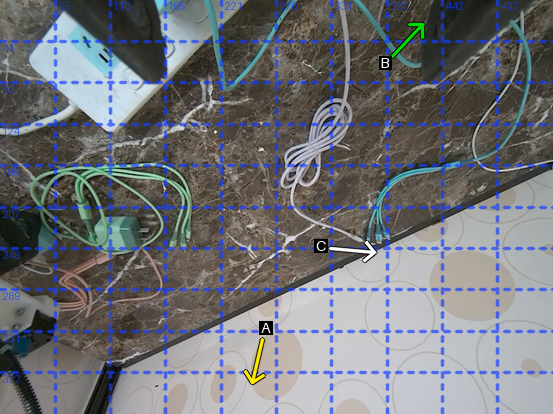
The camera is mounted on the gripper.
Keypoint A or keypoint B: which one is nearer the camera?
keypoint B
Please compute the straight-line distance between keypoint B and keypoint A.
roughly 534 millimetres
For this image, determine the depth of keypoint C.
roughly 476 millimetres
